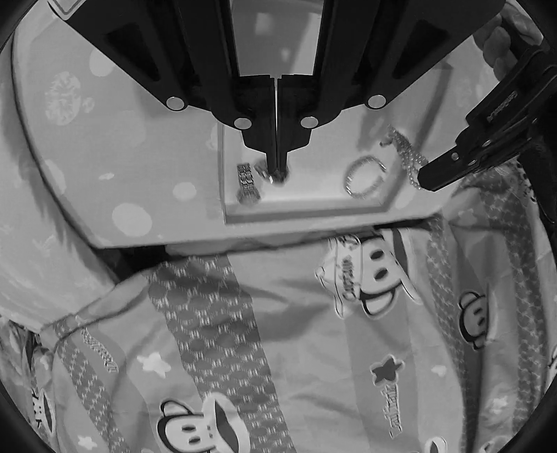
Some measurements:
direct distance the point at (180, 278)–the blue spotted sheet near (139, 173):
17 cm
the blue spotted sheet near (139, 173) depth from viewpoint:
17 cm
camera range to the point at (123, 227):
21 cm
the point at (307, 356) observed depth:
31 cm
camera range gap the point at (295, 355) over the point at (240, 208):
8 cm
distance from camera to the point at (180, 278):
29 cm
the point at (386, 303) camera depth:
34 cm
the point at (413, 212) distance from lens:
34 cm
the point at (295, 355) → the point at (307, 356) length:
2 cm
